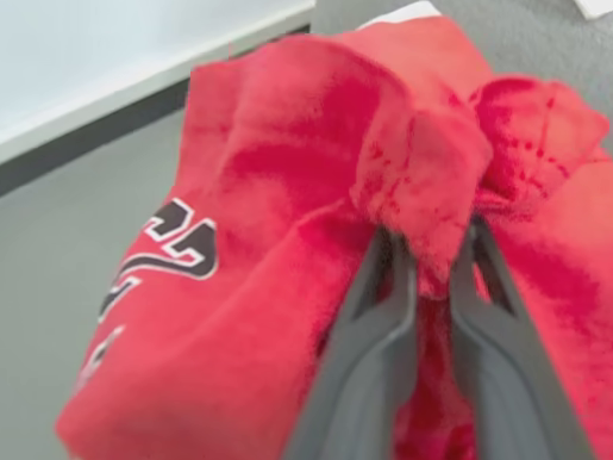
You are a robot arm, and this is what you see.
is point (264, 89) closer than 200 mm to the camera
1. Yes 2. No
1. Yes
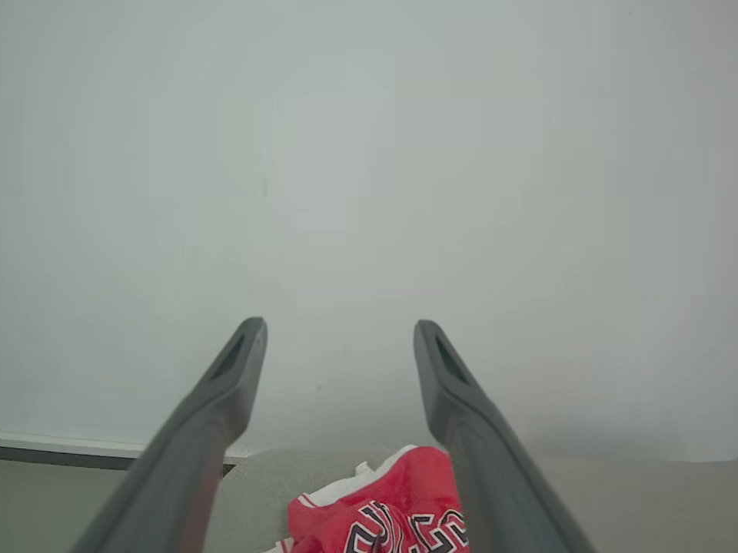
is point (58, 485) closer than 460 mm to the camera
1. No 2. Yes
1. No
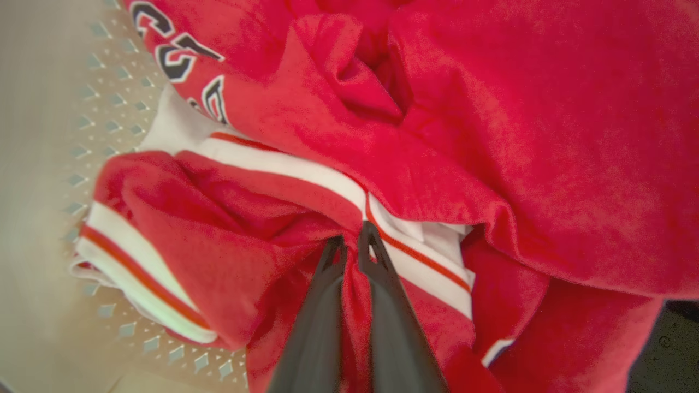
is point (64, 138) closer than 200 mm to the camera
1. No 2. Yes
2. Yes
